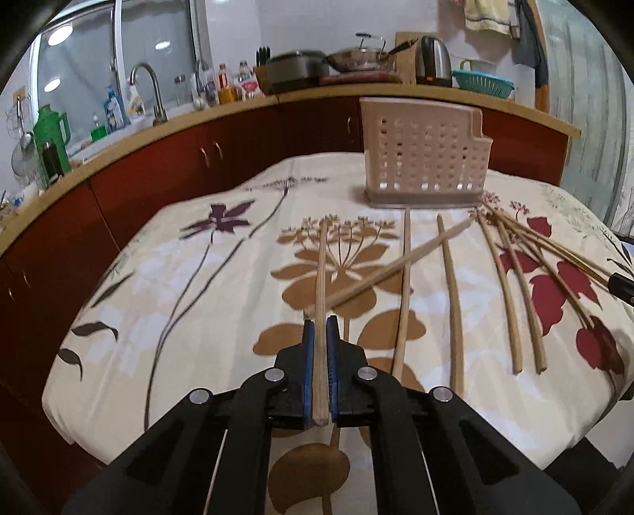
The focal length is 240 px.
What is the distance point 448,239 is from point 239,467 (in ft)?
0.911

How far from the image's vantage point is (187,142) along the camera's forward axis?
0.594 m

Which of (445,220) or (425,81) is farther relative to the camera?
(425,81)

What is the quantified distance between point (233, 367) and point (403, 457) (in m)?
0.149

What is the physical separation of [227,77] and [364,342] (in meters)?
1.389

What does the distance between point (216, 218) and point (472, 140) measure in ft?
1.270

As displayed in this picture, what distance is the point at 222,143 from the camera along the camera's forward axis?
707 millimetres

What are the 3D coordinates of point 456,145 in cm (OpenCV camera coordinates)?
(17.4, -15.3, 24.3)

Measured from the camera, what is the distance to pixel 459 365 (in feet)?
0.449

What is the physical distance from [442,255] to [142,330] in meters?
0.318

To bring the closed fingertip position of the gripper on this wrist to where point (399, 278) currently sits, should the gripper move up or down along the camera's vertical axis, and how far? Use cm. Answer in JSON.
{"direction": "up", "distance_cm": 2.4}

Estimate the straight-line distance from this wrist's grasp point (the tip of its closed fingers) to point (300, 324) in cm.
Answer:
5.8

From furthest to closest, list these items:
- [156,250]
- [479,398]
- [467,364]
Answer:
[156,250] → [467,364] → [479,398]

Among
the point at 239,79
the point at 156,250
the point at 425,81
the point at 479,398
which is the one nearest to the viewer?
the point at 479,398

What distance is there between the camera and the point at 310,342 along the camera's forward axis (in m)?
0.096

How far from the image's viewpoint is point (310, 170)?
51.3 centimetres

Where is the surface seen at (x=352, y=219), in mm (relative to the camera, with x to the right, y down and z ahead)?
(42, -59, 301)

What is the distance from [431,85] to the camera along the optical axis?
61.8 centimetres

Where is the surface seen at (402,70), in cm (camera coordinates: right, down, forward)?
(41.7, -97.2, 85.9)

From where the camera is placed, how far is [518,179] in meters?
0.399

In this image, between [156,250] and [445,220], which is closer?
[445,220]

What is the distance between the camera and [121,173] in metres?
0.453

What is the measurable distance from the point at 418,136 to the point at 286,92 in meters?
0.975

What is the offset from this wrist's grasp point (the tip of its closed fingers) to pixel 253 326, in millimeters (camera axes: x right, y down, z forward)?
(-53, 14, 58)

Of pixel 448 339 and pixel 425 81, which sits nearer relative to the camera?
pixel 448 339

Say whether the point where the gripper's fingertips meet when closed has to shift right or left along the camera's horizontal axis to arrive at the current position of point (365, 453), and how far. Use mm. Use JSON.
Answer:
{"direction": "right", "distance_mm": 27}

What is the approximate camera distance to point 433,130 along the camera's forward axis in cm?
23.5
